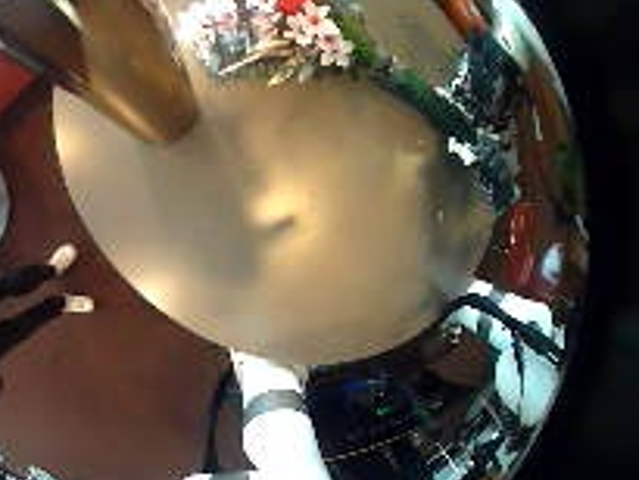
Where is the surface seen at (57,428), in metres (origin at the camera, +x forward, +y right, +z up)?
(0.687, -1.643, -1.628)

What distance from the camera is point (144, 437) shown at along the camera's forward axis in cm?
95.8

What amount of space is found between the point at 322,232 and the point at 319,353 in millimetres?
188

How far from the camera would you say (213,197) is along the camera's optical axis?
27.9 centimetres

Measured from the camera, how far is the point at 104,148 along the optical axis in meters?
0.21

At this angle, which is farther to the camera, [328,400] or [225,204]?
[328,400]

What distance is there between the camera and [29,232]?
0.58m

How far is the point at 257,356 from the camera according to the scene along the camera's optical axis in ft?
1.10

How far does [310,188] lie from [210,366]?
3.750 feet

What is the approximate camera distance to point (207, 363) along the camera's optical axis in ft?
3.43

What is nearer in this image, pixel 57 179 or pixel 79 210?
pixel 79 210

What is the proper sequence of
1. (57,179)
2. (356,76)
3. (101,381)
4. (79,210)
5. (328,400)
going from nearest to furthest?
(79,210) < (356,76) < (328,400) < (57,179) < (101,381)

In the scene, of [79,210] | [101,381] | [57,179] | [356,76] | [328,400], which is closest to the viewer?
[79,210]

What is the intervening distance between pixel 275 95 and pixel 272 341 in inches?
13.71

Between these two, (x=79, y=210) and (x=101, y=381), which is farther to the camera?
(x=101, y=381)

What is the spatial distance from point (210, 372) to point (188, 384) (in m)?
0.15

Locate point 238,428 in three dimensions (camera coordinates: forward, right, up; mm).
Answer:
(952, -262, -933)

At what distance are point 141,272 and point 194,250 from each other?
0.09 meters

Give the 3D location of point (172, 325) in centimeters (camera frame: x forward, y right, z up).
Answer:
(96.6, -66.9, -45.2)

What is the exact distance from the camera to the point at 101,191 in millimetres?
213

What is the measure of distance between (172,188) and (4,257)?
5.339 ft

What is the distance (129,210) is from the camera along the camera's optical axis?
23.5cm

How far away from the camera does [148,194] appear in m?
0.24
